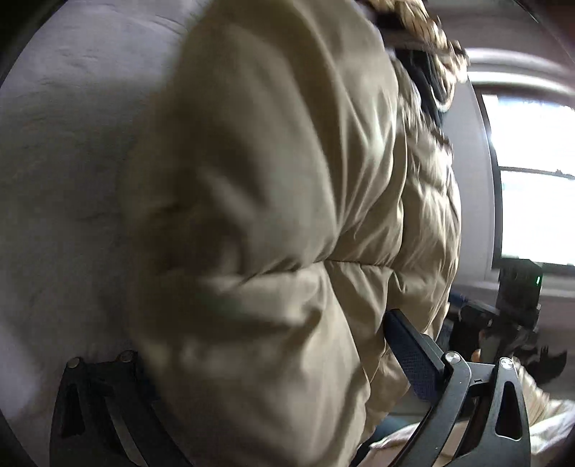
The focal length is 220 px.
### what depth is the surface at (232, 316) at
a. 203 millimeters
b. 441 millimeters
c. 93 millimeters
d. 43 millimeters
d

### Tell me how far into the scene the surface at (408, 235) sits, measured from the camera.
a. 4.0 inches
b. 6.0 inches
a

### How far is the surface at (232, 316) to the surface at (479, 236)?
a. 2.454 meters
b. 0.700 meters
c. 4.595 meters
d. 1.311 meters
d

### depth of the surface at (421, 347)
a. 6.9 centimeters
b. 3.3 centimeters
a

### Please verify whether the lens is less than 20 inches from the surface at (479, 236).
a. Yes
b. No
b

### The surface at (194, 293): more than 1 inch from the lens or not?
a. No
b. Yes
b

